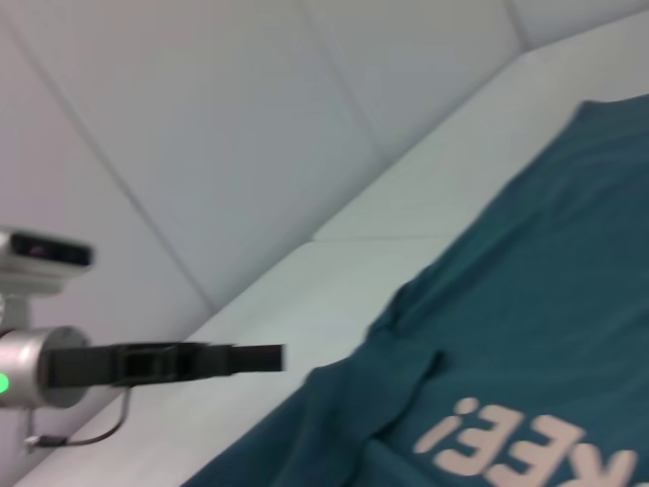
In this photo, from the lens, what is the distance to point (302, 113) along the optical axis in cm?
97.7

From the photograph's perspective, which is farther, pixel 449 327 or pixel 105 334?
pixel 105 334

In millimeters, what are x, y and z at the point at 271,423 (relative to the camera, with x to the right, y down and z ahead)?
(-46, 139, 484)

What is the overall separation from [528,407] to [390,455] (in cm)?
9.4

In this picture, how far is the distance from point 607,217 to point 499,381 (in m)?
0.193

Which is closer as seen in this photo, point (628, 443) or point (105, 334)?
point (628, 443)

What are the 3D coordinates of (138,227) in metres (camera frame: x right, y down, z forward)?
(-0.272, -0.026, 0.875)

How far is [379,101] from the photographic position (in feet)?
3.418

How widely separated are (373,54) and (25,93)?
532 mm

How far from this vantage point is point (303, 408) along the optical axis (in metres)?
0.479

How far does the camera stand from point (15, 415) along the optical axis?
2.668 feet

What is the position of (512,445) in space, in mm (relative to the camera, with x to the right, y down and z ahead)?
(107, 118, 365)

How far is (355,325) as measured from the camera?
61.9cm

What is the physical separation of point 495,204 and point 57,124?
56.4 centimetres

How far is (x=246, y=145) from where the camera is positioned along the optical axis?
3.082ft

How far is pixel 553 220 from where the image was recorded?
56.3 cm

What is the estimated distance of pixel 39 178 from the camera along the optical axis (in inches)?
31.66

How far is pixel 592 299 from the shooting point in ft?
1.435

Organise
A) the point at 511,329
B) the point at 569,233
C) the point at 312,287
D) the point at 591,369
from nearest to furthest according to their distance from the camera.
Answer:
1. the point at 591,369
2. the point at 511,329
3. the point at 569,233
4. the point at 312,287

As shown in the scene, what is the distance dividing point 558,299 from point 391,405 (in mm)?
146

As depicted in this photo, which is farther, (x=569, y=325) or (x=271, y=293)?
(x=271, y=293)

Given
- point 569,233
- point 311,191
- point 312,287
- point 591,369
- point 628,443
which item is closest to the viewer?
point 628,443

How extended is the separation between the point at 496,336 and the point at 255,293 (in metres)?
0.481
